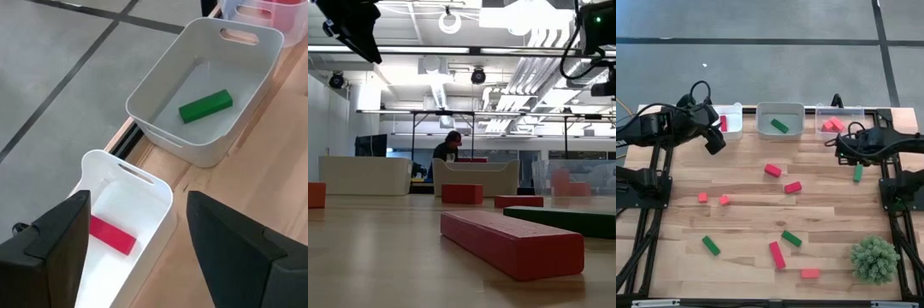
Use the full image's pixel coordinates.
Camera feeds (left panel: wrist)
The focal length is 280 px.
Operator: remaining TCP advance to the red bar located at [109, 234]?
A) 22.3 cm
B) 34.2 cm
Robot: A
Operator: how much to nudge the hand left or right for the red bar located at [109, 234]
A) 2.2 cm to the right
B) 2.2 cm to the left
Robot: B
